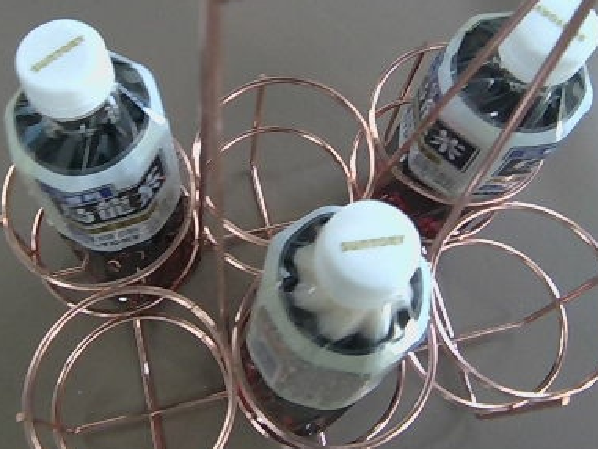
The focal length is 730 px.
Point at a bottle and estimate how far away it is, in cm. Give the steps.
Pixel: (341, 308)
Opposite edges: (269, 247), (390, 368)
Apparent size = sqrt((390 - 269)^2 + (368 - 247)^2) = 171 px
Real size ≈ 5.9 cm
Distance = focal length * real size / apparent size = 730 * 5.9 / 171 = 25.2 cm
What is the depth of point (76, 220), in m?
0.30
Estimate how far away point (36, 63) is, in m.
0.24
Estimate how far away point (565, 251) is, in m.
0.45
